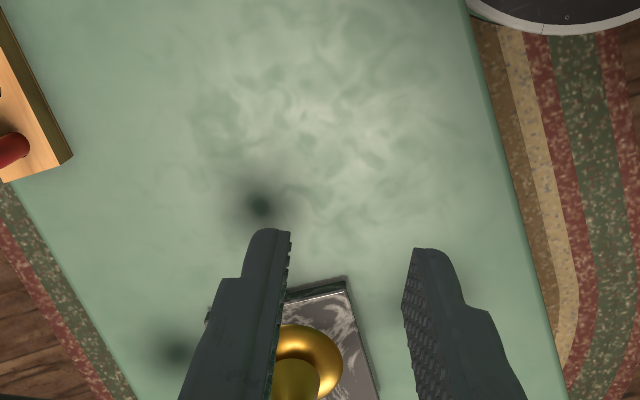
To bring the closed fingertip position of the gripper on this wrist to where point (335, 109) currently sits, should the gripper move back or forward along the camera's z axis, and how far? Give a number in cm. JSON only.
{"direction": "forward", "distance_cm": 28.4}

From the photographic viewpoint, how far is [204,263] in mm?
500

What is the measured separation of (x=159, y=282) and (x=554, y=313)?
3.904 feet

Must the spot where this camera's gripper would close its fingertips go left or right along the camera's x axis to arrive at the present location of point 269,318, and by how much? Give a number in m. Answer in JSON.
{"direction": "left", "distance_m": 0.018}

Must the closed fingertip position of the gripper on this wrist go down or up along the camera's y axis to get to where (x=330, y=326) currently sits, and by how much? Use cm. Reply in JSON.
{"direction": "down", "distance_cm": 9.0}

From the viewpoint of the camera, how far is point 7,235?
138.5cm

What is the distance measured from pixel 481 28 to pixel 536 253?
0.550 meters

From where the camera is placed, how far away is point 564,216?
133.1 centimetres

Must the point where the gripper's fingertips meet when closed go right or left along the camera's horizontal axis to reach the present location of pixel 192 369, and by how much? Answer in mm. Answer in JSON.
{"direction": "left", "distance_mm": 31}

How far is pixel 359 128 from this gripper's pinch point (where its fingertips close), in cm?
30.0

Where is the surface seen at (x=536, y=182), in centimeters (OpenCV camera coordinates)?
(49.6, -4.0, 130.2)

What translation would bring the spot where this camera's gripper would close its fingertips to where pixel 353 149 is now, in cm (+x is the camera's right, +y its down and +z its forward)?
(1.9, -6.1, 29.5)

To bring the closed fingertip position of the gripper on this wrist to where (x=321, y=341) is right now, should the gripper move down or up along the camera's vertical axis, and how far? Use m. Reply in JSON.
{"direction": "down", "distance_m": 0.104}

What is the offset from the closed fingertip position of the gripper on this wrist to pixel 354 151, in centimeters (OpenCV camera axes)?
(2.0, -5.9, 29.6)

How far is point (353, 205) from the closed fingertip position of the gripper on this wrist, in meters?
0.314

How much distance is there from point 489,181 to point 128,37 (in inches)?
12.05

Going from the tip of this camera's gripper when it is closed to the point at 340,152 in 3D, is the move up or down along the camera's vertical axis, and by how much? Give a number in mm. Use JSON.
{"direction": "up", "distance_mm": 58}

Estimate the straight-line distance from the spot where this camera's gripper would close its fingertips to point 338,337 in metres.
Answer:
0.351

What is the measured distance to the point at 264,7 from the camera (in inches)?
16.58

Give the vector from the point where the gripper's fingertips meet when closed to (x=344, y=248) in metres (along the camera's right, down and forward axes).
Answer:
(0.013, 0.022, 0.328)
